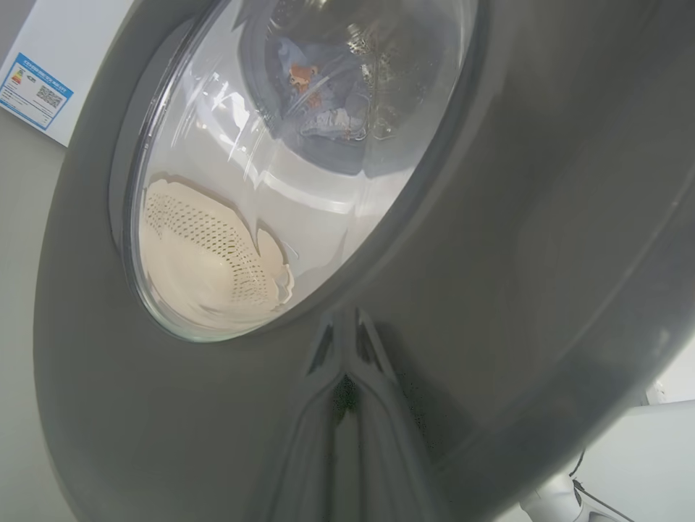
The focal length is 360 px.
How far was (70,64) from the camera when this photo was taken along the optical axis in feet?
1.328

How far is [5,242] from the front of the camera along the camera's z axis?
0.500 m

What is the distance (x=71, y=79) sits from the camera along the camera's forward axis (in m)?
0.418

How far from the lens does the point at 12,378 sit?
444 mm

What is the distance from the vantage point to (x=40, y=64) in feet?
1.307

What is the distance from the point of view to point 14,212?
522mm
